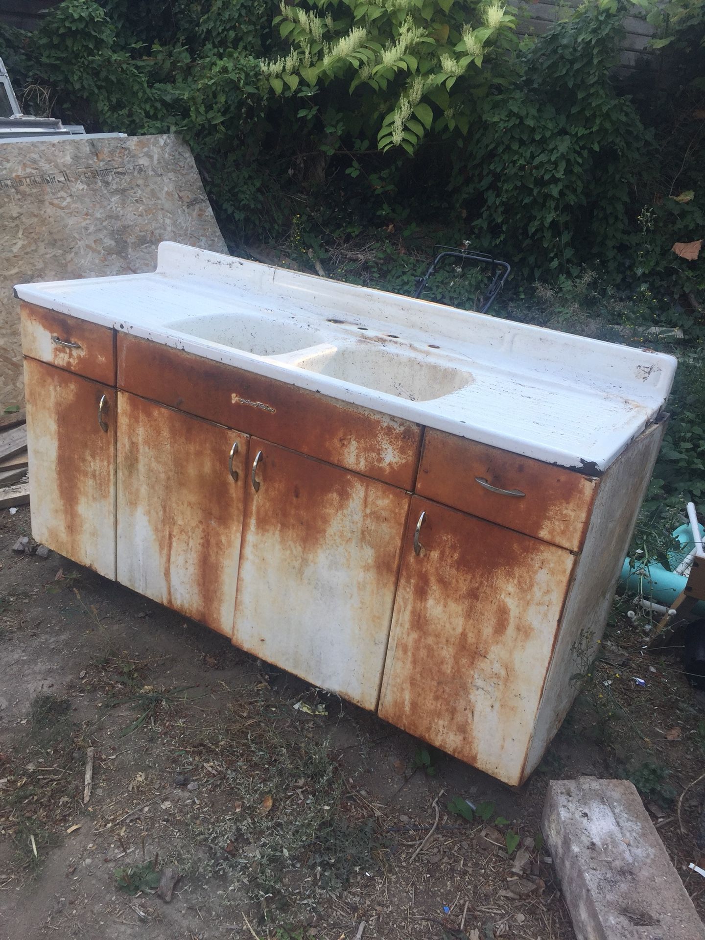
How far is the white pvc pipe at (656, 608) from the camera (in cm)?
357.4
